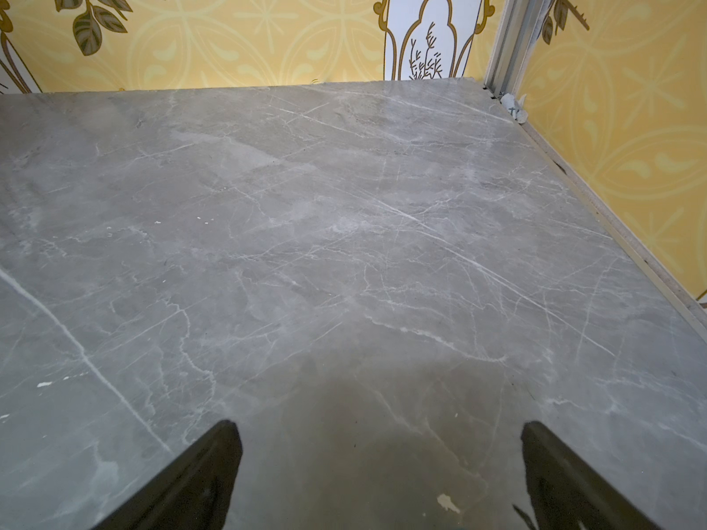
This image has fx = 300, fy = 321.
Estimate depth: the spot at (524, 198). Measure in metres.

Roughly 0.255 m from the viewpoint.

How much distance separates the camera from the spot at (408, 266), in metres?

0.212 m, roughly.

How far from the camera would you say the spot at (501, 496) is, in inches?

5.2 in or so.

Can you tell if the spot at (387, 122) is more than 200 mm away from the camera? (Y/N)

Y.

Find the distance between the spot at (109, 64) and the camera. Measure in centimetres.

Roughly 37.7 cm.

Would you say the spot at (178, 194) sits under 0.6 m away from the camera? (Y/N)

Y.

